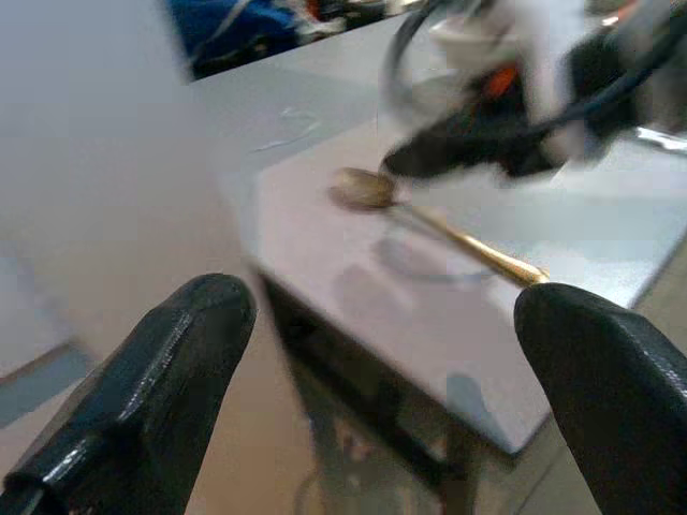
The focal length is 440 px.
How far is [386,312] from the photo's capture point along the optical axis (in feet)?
0.832

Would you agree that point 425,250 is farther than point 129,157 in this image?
Yes

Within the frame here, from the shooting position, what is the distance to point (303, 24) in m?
0.867

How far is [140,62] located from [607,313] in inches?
7.05

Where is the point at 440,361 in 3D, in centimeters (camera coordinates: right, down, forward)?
(4.7, 5.3, 22.4)

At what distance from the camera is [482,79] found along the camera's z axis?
0.209 metres

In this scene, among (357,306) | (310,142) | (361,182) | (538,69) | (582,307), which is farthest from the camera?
(310,142)

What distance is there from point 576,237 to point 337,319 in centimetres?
16.8

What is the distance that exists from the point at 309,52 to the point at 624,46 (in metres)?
0.694

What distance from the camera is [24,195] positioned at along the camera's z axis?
0.527 ft

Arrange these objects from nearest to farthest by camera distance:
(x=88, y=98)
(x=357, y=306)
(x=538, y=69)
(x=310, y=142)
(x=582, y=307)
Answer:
(x=582, y=307) → (x=88, y=98) → (x=538, y=69) → (x=357, y=306) → (x=310, y=142)

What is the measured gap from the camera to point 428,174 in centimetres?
24.4

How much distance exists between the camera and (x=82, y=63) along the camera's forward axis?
15.6cm

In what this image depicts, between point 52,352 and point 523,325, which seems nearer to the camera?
point 523,325

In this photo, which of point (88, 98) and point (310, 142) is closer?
point (88, 98)

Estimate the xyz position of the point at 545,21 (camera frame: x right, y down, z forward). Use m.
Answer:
(0.083, -0.101, 0.183)

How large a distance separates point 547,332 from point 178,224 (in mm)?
173

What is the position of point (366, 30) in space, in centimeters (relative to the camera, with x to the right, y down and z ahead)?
(3.3, -44.4, 83.8)

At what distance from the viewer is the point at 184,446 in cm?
6.8

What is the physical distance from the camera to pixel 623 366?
0.068 metres

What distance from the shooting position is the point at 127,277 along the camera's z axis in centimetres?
20.0

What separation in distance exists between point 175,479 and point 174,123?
6.26 inches

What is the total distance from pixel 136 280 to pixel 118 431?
0.542ft
